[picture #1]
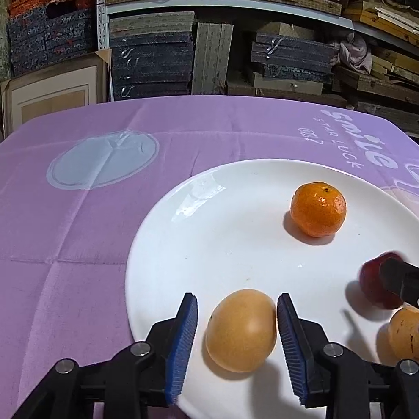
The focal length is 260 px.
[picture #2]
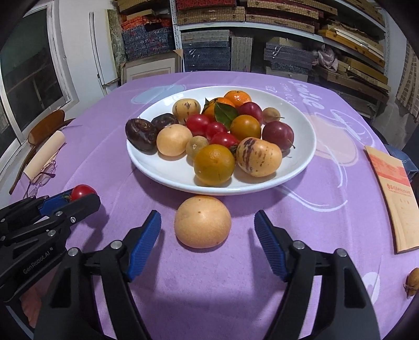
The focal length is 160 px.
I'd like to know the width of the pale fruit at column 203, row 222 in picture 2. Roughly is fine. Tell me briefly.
Something like 0.05 m.
